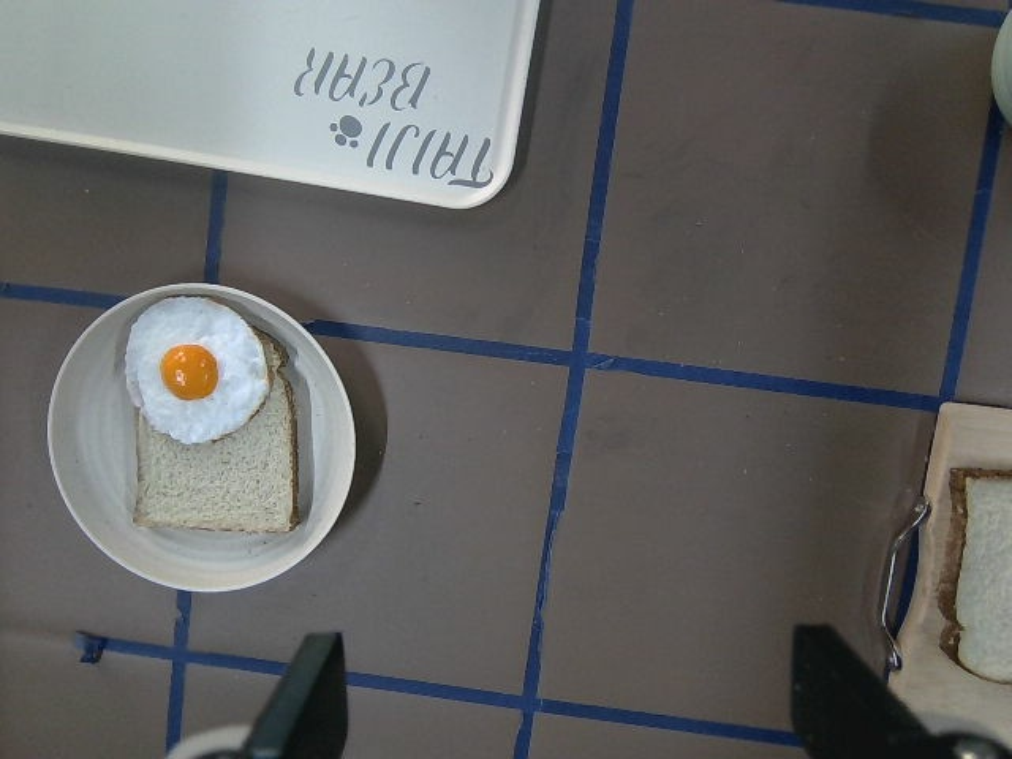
For my lab report, what is the width of the plate @ column 92, row 415?
roughly 20.0 cm

For my lab report, what is the width of the fried egg @ column 198, row 380?
roughly 9.1 cm

